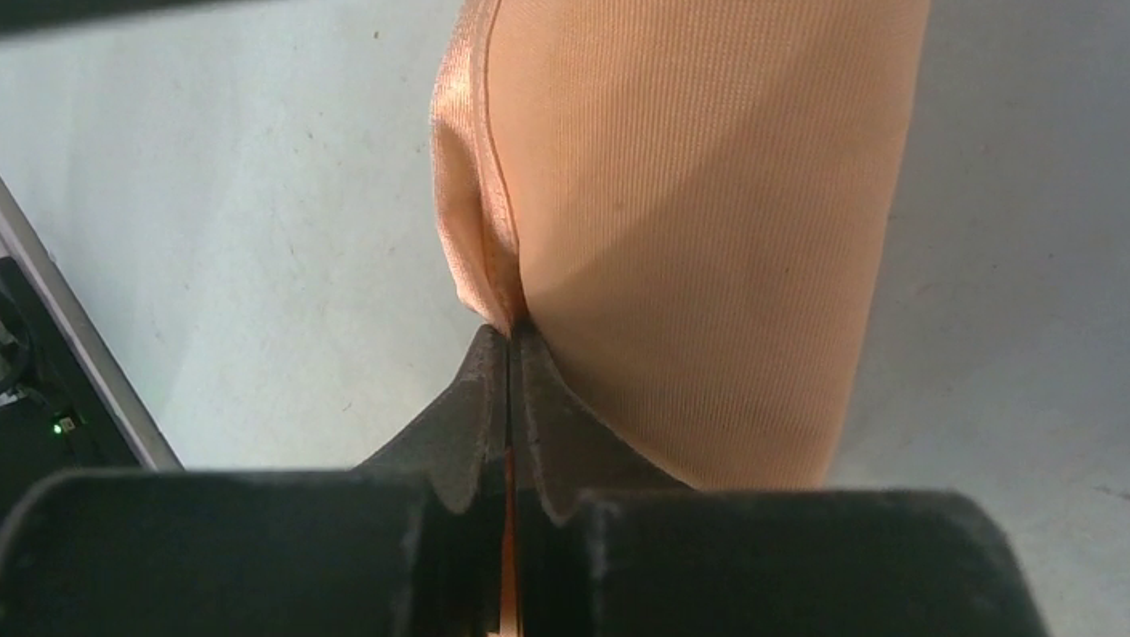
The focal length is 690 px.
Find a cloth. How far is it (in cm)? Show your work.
Location: (673, 108)
Endpoints: (433, 112), (891, 193)
Size in the image = sqrt((891 - 433)^2 + (193 - 112)^2) = 465 px
Real size: about 8.2 cm
Depth = focal length * real size / size in the image = 690 * 8.2 / 465 = 12.2 cm
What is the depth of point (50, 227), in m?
0.309
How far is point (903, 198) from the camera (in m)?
0.105
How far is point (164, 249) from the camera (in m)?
0.250
